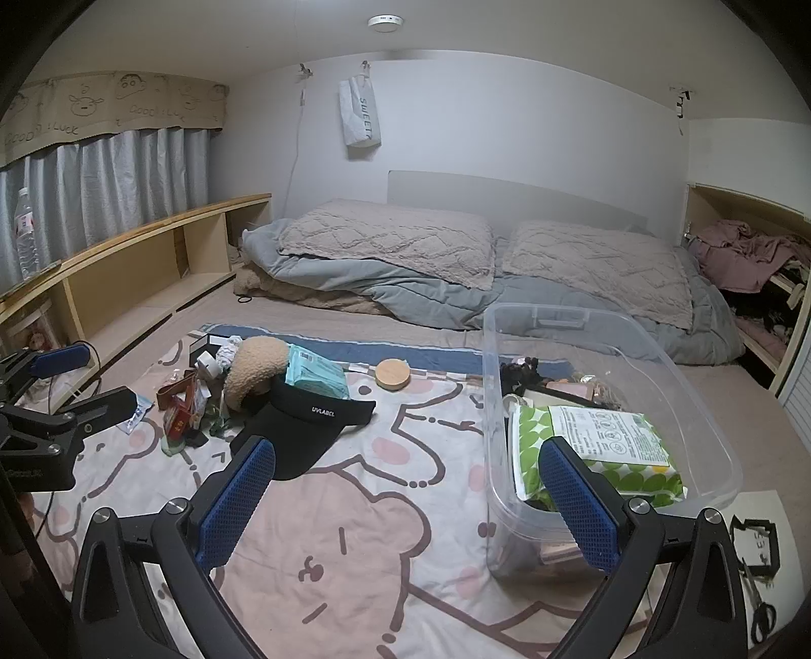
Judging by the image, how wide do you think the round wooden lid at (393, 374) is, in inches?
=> 2.6 inches
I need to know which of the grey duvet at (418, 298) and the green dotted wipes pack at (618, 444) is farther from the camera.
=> the grey duvet
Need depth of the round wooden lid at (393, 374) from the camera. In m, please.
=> 0.597 meters
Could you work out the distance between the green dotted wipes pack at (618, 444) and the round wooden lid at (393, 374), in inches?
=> 17.0 inches
